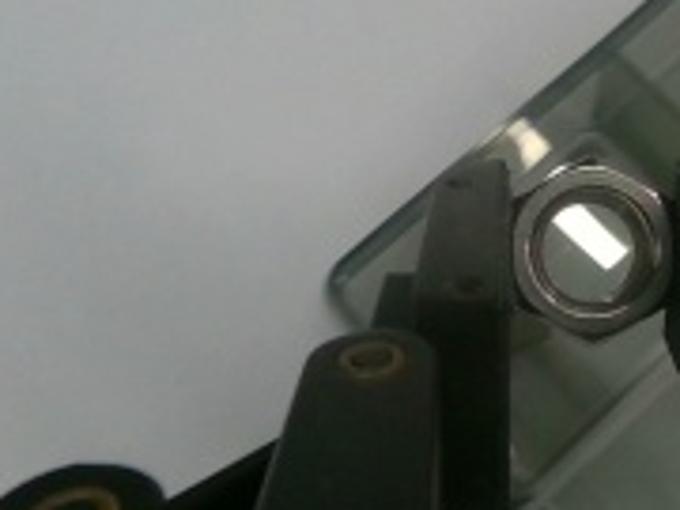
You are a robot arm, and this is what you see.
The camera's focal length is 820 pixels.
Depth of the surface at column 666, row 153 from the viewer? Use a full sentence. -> The z-distance from the camera to the surface at column 666, row 153 is 16 cm.
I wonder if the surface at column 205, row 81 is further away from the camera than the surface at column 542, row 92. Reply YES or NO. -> YES
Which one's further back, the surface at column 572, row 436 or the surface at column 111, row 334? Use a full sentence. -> Comparing the surface at column 111, row 334 and the surface at column 572, row 436, the more distant object is the surface at column 111, row 334.
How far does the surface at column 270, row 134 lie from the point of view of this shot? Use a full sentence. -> Along the camera's viewing axis, the surface at column 270, row 134 is 19 cm out.
